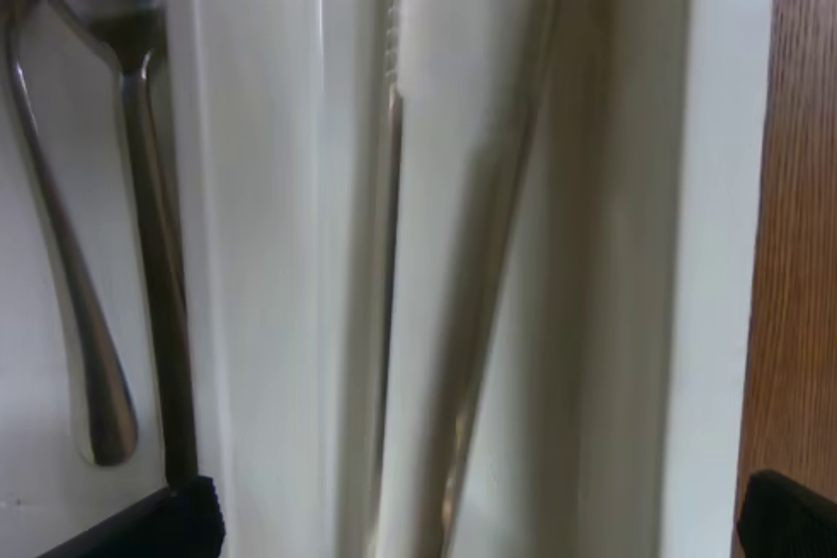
Question: The slim silver metal utensil near (111, 415) is to the right of the end effector, true?
A. No
B. Yes
Answer: A

Question: Along the approach direction, how far must the gripper still advance to reach the slim silver metal utensil near (111, 415)?
A. 130 mm
B. 30 mm
C. 63 mm
D. 15 mm
Answer: C

